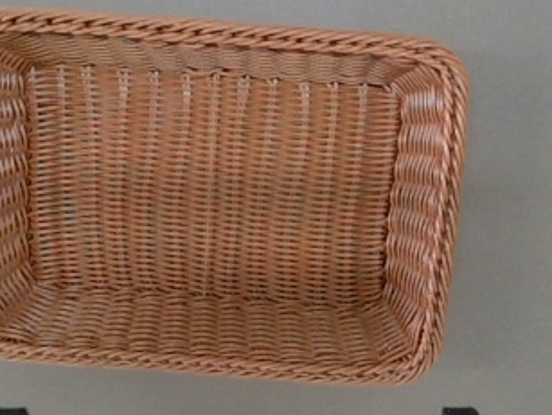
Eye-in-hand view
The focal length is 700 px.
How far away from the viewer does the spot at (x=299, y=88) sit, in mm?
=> It's 499 millimetres away.
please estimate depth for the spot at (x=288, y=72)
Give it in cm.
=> That's 48.6 centimetres.
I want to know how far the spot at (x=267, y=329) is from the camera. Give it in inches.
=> Estimated at 20.5 inches.
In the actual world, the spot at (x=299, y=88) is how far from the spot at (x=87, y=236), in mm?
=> Close to 195 millimetres.
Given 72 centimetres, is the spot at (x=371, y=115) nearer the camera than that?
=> yes
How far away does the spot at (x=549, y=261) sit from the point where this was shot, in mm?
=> About 538 millimetres.
